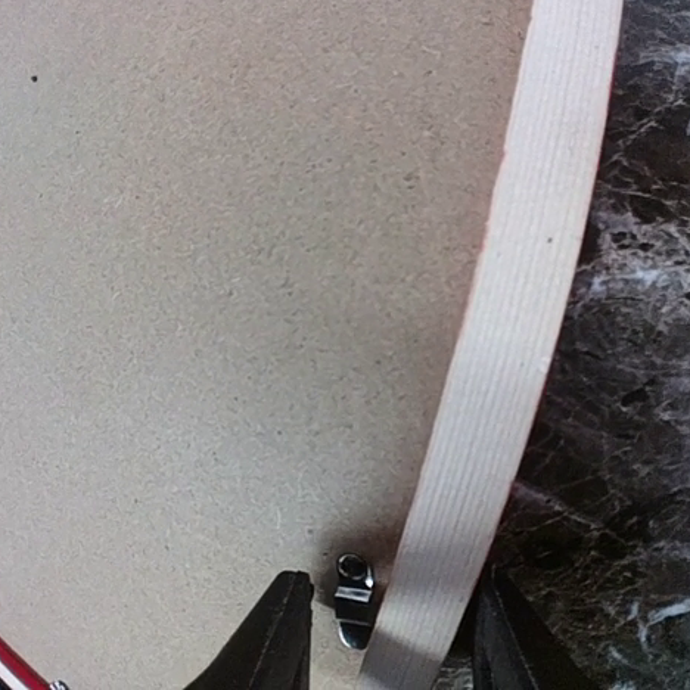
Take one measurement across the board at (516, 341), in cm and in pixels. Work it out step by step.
True size ≈ 1.6 cm
Edge pixels: (461, 327), (553, 351)
Size in pixels = √((553 − 461)² + (351 − 327)²) = 95 px
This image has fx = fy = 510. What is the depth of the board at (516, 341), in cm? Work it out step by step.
Distance from the camera = focal length × true size / size in pixels = 510 × 1.6 / 95 = 8.6 cm
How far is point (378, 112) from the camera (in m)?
0.10
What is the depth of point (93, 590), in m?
0.12
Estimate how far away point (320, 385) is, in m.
0.10
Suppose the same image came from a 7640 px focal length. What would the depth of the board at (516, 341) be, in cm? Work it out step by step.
Distance from the camera = focal length × true size / size in pixels = 7640 × 1.6 / 95 = 128.7 cm
